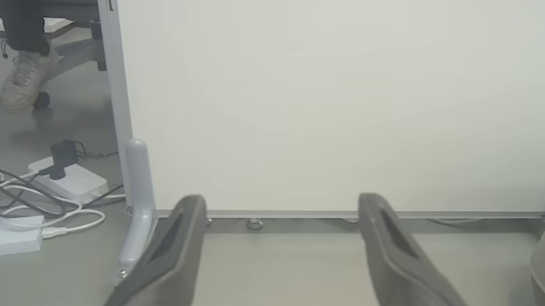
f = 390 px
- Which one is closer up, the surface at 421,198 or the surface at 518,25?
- the surface at 518,25
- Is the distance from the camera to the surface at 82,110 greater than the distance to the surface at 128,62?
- yes
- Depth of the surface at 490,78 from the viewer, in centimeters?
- 74.5 centimeters
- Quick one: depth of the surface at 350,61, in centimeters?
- 71.2 centimeters
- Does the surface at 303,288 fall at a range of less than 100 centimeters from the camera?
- yes
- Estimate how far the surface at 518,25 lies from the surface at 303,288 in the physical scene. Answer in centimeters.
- 64.0 centimeters
